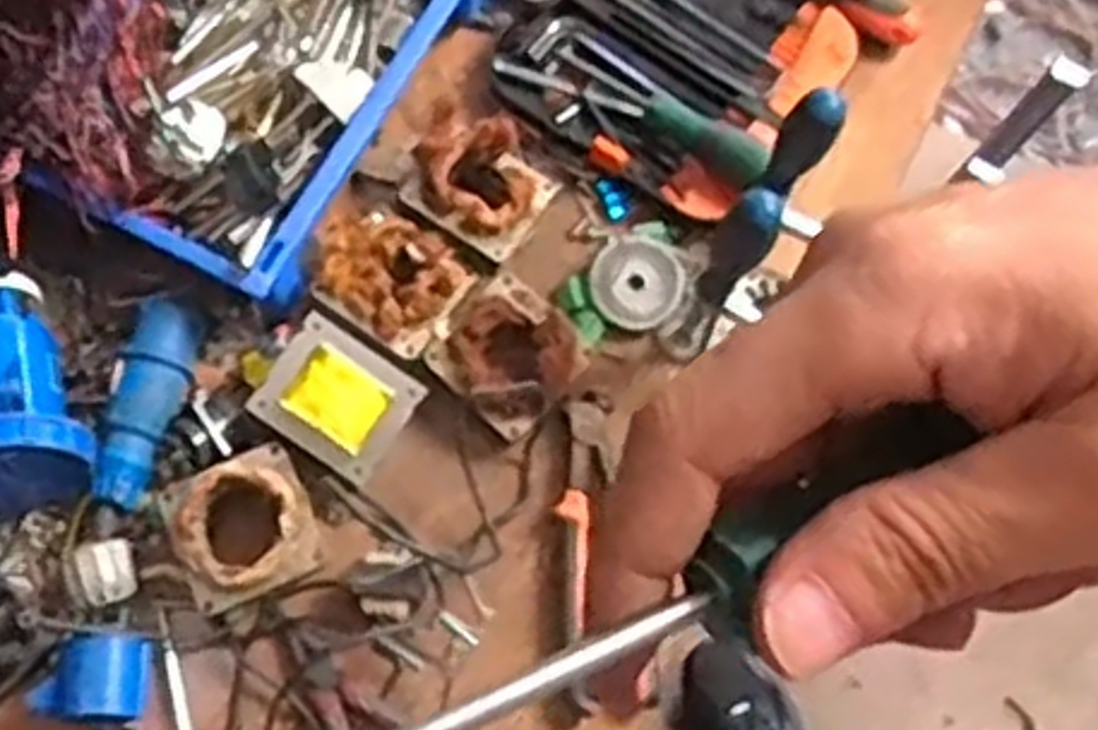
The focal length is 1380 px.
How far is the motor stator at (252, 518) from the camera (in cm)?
82.0
